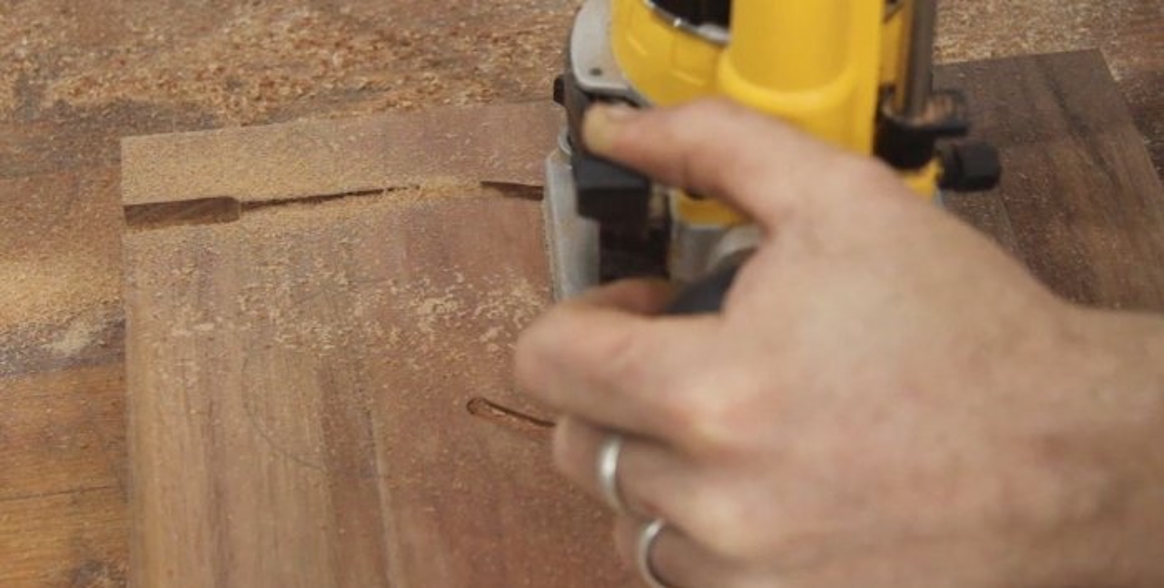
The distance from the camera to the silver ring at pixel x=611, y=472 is 54.6 centimeters.
